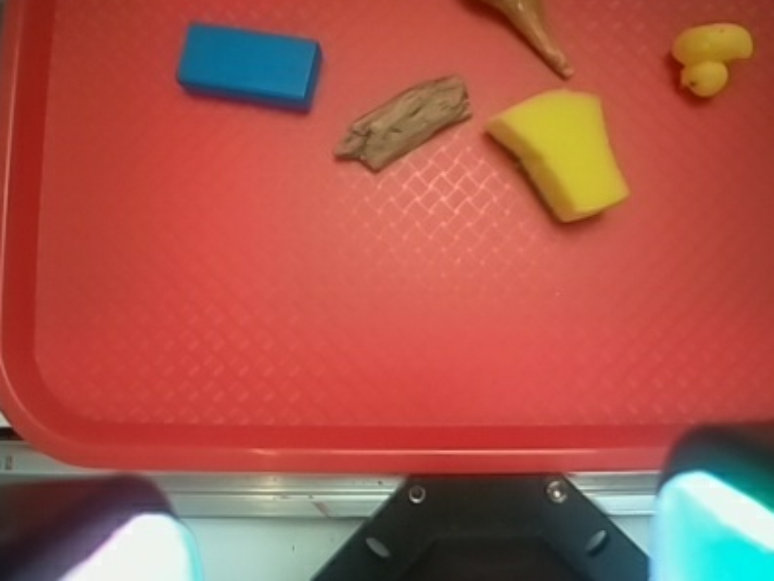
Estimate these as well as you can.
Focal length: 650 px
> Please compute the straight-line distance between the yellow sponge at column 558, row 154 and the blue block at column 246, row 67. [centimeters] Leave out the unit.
14.3
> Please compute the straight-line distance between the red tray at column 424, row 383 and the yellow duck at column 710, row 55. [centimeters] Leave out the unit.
19.3
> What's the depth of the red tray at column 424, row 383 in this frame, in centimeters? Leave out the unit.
28.7
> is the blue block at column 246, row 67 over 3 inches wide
No.
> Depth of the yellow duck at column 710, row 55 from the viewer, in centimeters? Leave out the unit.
27.9
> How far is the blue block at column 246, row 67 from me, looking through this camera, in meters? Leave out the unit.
0.285
